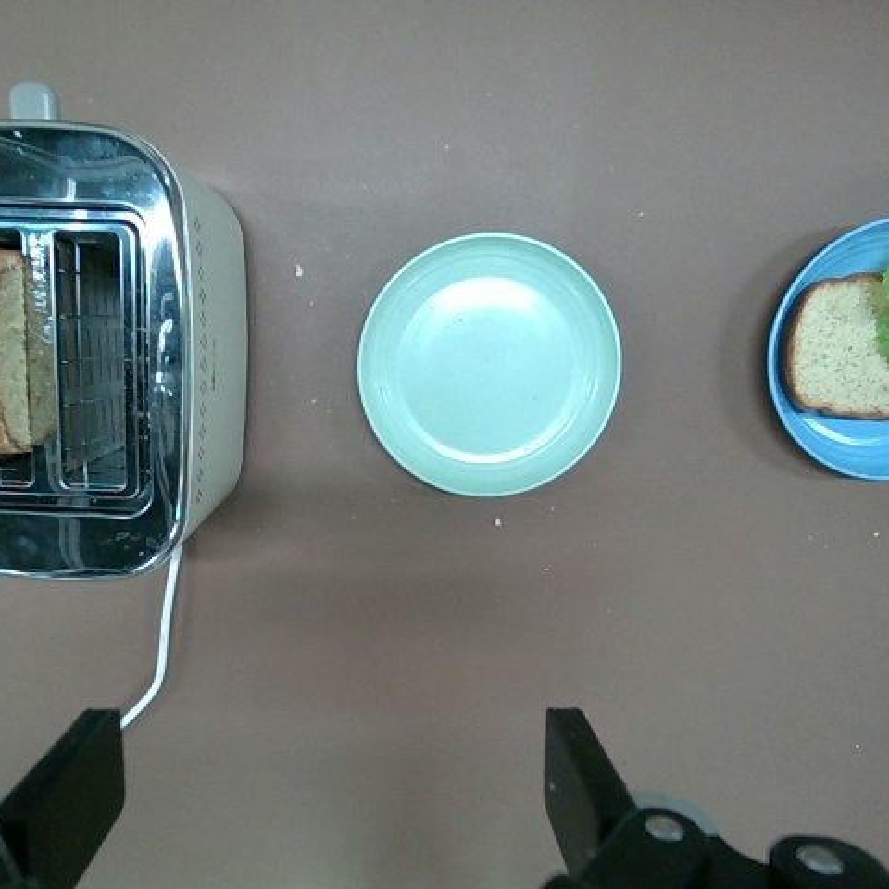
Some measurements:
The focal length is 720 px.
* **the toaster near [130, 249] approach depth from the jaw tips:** 9 in
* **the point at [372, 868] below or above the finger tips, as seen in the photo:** below
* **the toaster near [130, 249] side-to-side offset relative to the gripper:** left 5 in
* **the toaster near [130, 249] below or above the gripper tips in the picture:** above
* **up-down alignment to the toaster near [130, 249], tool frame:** up 6 in
